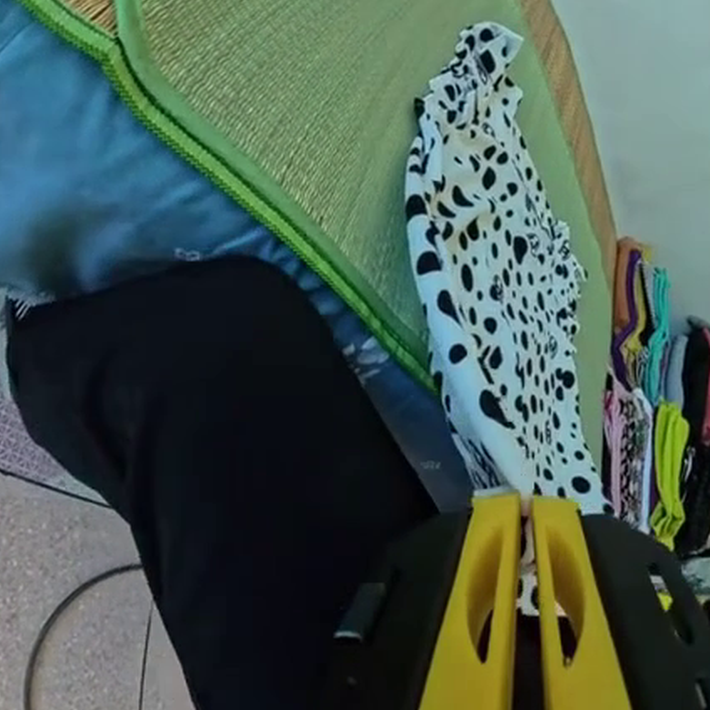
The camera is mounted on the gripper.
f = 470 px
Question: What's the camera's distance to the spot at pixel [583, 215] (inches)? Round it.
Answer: 43 in

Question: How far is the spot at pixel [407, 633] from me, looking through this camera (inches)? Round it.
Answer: 3 in

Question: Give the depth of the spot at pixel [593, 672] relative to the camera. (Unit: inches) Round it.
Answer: 2 in

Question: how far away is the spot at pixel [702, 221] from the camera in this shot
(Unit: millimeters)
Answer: 1126 mm

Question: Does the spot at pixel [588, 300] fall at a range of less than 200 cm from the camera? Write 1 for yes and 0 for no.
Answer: 1

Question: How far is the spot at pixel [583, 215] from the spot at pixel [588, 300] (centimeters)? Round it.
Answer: 22 cm

